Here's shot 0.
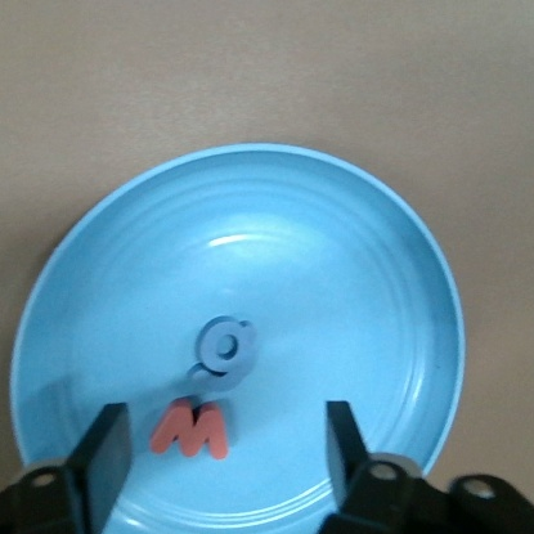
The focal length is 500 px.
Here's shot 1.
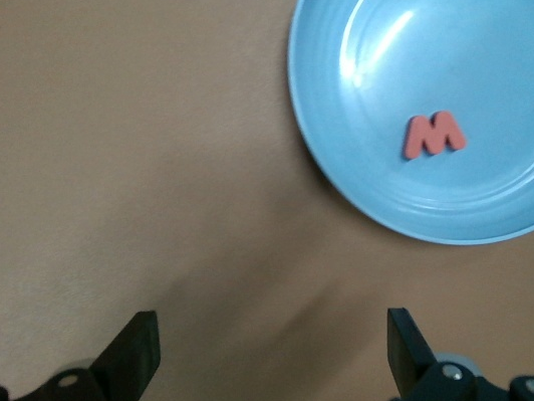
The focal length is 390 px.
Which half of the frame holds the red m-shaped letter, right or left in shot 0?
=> Left
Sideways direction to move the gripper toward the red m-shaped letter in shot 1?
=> Right
